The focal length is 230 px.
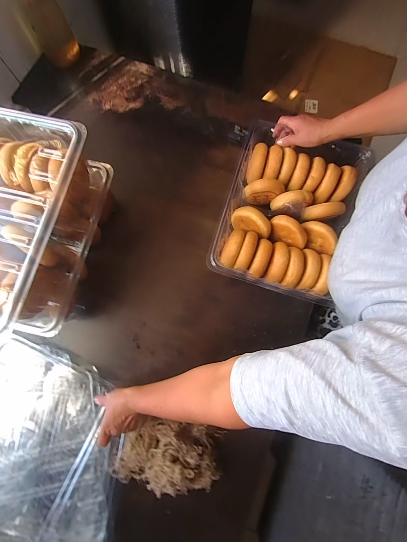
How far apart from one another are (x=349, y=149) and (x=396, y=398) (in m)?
0.603

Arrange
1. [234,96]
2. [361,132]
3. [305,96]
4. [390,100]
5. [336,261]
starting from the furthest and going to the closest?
[305,96]
[234,96]
[361,132]
[390,100]
[336,261]

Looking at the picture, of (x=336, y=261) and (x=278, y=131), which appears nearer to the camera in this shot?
(x=336, y=261)

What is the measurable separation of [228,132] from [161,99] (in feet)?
0.808

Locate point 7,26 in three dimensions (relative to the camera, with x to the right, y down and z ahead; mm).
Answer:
(-550, -686, 651)

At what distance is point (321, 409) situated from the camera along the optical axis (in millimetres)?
193

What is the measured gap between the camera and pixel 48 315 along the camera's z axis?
47.4 centimetres

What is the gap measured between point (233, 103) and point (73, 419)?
1006 millimetres

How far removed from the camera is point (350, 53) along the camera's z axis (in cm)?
160.6

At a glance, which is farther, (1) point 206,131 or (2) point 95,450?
(1) point 206,131

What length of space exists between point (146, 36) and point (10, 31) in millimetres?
430

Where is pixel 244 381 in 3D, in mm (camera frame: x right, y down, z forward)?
(47, 126, 265)

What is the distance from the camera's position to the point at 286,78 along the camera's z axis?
1666 millimetres

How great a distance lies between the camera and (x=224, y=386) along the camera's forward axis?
29.9 centimetres

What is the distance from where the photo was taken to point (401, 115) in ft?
1.329

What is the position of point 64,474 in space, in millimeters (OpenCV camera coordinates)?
(-303, 444, 506)

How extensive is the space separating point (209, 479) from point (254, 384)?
405 mm

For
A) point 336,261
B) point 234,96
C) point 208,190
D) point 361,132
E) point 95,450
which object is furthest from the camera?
point 234,96

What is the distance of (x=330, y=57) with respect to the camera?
1.591 metres

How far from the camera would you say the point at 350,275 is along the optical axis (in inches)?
11.46

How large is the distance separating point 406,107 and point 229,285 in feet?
1.549

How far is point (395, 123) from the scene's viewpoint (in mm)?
419

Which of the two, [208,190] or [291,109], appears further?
[291,109]
